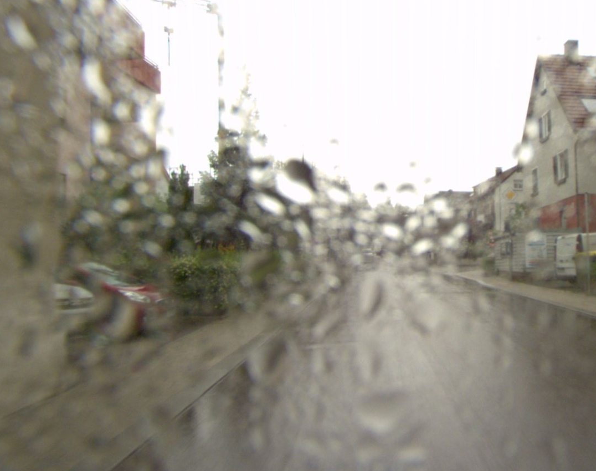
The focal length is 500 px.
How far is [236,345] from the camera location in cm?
950

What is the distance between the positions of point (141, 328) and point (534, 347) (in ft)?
23.7

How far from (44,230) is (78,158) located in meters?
13.9

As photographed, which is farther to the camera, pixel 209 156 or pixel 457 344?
pixel 209 156

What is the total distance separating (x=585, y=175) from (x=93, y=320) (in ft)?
72.4

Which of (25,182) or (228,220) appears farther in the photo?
(228,220)

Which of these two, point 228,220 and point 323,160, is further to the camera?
point 323,160

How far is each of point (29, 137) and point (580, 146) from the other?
23.3 metres

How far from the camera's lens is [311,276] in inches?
1118

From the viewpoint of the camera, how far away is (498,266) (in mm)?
25767

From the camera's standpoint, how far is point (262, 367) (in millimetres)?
7737

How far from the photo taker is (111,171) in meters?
20.8

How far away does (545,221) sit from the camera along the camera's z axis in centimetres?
2677

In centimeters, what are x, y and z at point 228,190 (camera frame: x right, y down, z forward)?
(-340, -238, 2854)

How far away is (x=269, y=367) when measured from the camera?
305 inches

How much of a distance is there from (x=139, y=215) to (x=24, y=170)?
10562 millimetres

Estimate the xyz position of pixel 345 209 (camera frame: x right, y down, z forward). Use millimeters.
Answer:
(5091, -2444, 49224)

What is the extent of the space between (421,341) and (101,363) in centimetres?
525

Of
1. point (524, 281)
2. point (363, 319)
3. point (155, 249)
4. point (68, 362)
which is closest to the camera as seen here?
point (68, 362)

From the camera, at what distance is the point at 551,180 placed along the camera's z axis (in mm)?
25749

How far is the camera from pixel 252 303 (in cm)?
1543

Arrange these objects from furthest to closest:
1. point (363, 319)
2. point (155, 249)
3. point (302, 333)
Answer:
point (155, 249)
point (363, 319)
point (302, 333)

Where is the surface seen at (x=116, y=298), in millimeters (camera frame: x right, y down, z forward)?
(-3253, 1221, 10156)
